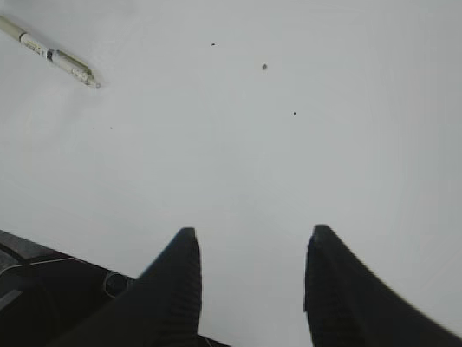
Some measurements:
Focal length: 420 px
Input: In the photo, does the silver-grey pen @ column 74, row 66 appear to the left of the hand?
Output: Yes
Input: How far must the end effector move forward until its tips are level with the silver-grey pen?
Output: 0.325 meters
